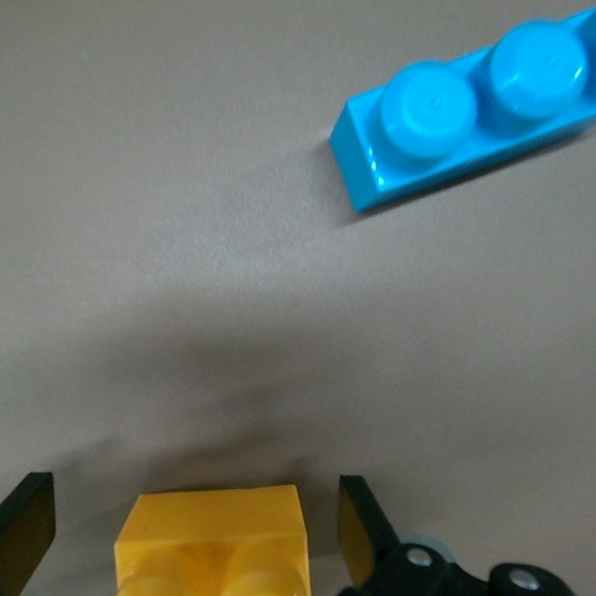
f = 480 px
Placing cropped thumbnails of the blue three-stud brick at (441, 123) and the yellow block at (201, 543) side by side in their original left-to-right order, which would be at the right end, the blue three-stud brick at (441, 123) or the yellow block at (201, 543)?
The blue three-stud brick
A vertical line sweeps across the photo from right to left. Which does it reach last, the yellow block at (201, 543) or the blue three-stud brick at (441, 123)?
The yellow block
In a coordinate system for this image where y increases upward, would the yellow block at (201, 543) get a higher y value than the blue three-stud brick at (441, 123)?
No
